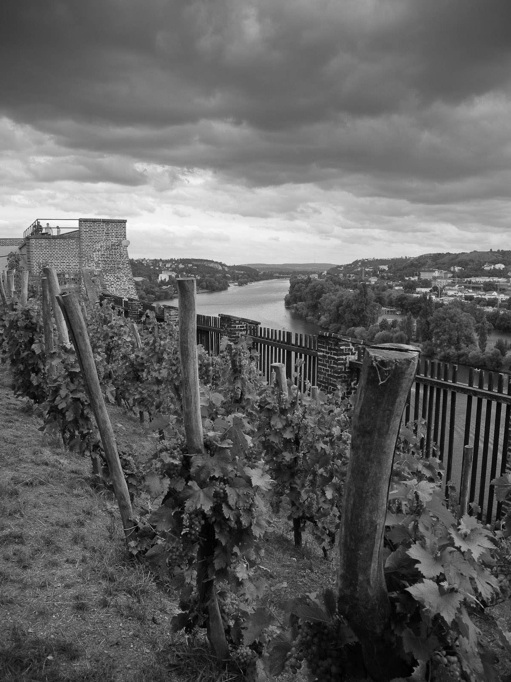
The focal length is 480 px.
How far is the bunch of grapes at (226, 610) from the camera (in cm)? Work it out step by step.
Opposite edges: (221, 590), (226, 630)
Physical span ≈ 25.1 cm
Apparent span = √((226 - 221)² + (630 - 590)²) = 40 px
Depth = focal length · physical span / apparent span = 480 · 25.1 / 40 = 301.2 cm
